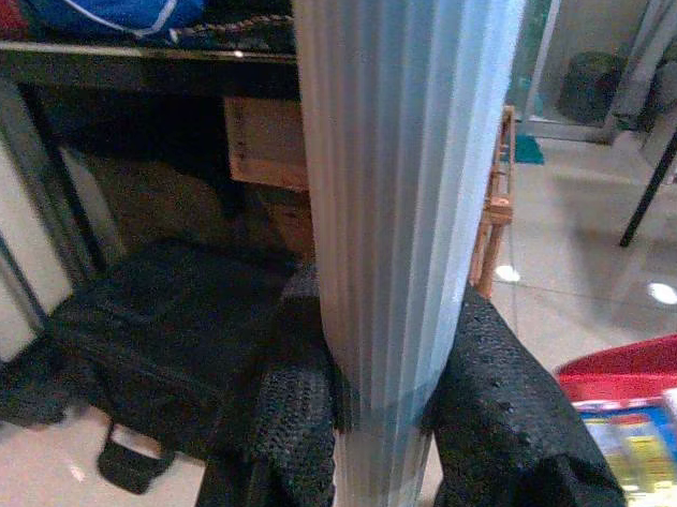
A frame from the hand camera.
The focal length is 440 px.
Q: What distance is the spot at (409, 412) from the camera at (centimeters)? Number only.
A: 7.0
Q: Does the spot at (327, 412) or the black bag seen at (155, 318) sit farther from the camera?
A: black bag seen at (155, 318)
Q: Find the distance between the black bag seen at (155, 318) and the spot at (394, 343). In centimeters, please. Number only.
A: 88.9
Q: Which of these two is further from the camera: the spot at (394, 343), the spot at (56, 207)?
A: spot at (56, 207)
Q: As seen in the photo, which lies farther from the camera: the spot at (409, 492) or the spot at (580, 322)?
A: spot at (580, 322)
